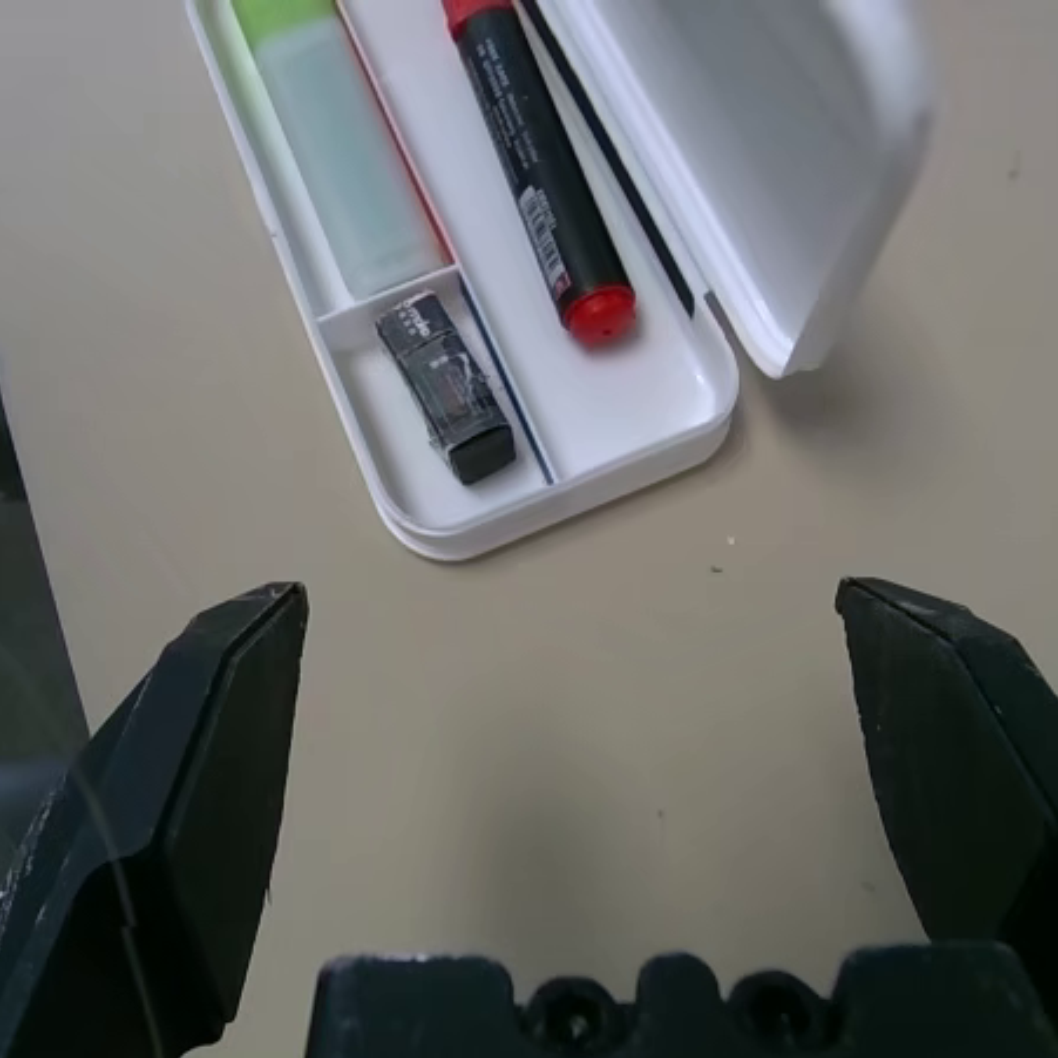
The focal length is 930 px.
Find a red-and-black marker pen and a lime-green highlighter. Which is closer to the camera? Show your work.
Red-and-black marker pen: at (589, 287), depth ≈ 21.1 cm
Lime-green highlighter: at (369, 209), depth ≈ 23.5 cm
Comparison: 21.1 < 23.5
Closer to the camera: red-and-black marker pen
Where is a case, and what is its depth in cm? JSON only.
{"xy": [749, 134], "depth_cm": 19.7}
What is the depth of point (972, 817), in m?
0.089
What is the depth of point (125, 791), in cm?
7.9
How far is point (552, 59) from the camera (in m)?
0.237
